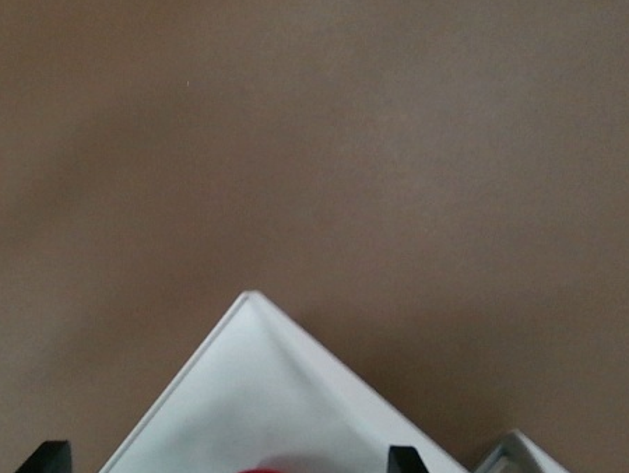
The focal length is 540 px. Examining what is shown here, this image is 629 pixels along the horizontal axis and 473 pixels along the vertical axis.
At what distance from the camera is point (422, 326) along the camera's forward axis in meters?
0.387

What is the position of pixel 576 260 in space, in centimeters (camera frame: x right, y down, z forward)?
(17.4, 1.7, 37.3)

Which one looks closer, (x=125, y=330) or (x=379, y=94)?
(x=379, y=94)

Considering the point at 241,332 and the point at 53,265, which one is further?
the point at 53,265

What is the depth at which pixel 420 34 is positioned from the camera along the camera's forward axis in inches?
15.22

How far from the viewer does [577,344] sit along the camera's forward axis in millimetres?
373

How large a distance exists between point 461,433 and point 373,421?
0.177m

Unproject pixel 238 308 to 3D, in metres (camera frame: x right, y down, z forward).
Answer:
(-0.036, 0.034, 0.253)

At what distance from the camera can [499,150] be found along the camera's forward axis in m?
0.380

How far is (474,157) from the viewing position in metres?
0.382

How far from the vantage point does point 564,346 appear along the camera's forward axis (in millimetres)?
374

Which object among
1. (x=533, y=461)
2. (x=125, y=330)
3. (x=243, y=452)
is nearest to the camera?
(x=243, y=452)

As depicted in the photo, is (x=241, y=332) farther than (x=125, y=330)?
No

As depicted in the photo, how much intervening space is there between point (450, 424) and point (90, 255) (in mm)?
303

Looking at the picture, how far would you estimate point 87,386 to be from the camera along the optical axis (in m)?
0.422

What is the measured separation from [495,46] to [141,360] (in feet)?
1.131

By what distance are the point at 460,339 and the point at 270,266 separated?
0.474 feet

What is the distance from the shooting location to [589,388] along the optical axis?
37.2 cm

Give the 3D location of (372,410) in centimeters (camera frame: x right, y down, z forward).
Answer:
(2.5, 7.6, 23.5)

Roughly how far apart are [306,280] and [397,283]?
0.065 metres

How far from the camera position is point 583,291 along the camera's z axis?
37.3cm

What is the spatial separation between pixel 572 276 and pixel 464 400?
0.364 ft

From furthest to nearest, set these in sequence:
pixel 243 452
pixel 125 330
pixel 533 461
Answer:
pixel 125 330 → pixel 533 461 → pixel 243 452
